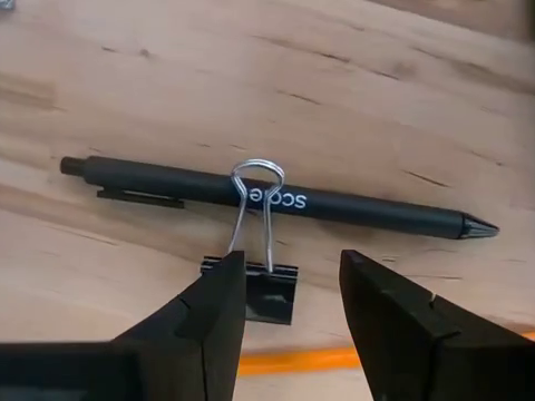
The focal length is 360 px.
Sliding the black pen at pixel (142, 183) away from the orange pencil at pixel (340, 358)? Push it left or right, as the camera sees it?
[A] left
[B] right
A

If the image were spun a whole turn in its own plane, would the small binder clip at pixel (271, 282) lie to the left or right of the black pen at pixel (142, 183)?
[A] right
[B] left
A

